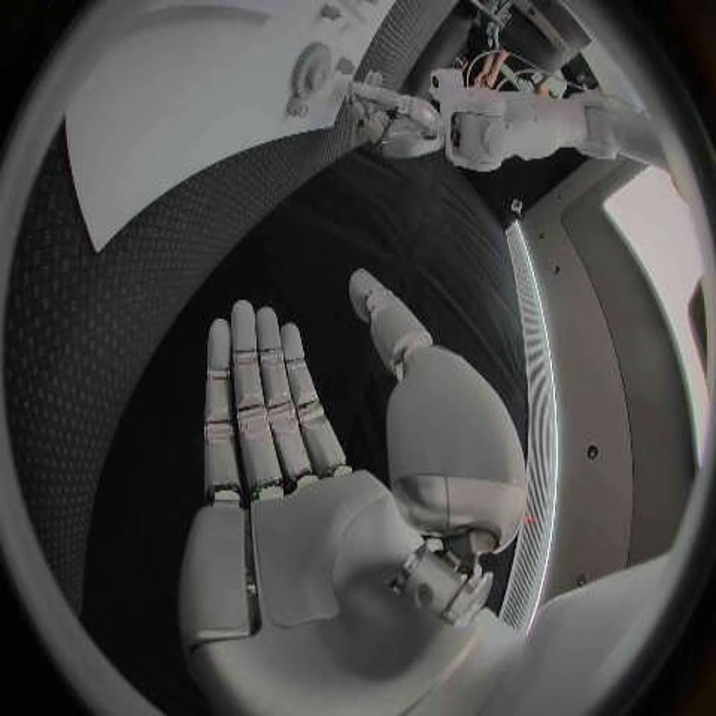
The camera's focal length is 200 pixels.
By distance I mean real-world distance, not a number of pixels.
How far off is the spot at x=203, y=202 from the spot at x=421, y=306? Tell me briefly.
Around 33.9 inches, point to point.
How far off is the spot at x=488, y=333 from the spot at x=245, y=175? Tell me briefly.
Around 54.4 inches, point to point.
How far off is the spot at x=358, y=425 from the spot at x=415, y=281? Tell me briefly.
Around 24.6 inches, point to point.
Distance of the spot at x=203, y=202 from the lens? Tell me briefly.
It's about 5.9 inches away.
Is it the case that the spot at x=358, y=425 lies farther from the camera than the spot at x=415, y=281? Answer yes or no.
no
